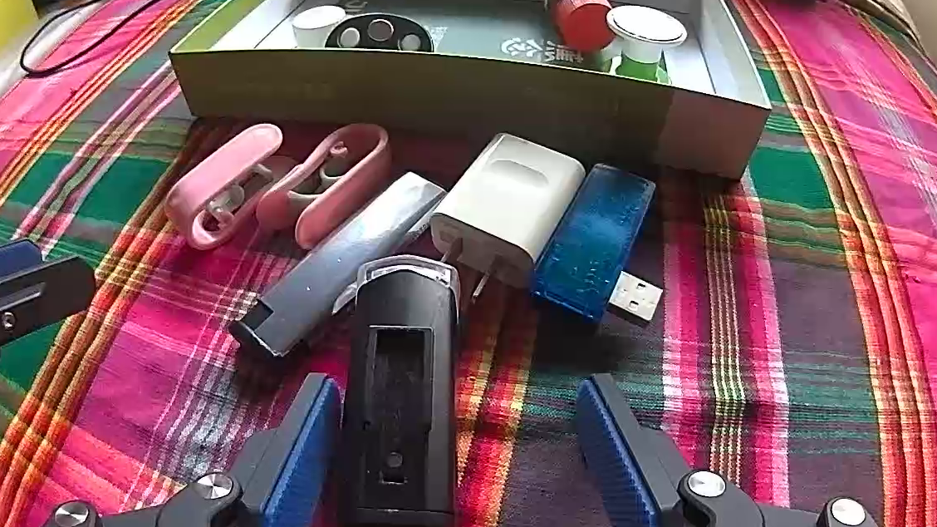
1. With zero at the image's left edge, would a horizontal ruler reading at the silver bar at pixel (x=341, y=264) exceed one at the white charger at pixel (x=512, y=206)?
no
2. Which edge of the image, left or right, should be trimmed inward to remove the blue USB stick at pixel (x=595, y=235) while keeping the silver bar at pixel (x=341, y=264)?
right
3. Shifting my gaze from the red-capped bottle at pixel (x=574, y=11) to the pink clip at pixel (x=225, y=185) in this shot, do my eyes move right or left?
left
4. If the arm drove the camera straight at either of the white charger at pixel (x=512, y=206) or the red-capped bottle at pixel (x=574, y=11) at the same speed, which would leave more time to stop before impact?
the red-capped bottle
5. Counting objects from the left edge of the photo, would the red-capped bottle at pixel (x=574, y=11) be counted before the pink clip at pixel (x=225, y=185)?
no
